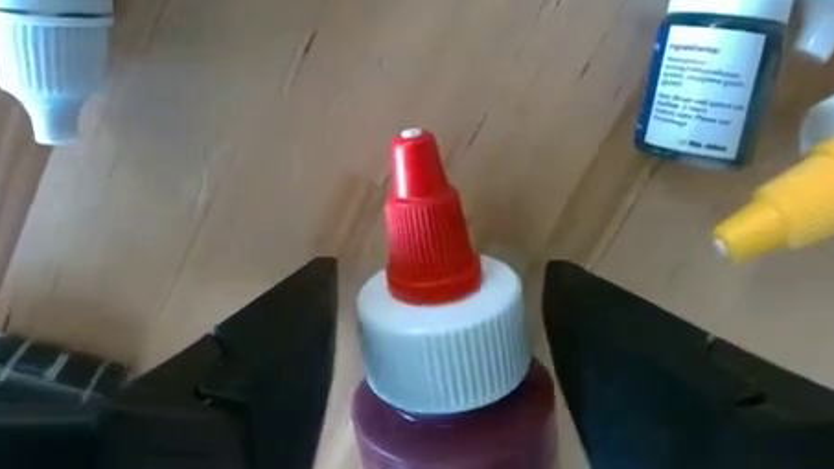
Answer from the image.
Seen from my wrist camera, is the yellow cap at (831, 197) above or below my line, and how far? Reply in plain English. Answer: Offset is 2.3 cm up.
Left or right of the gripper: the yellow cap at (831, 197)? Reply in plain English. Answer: Right.
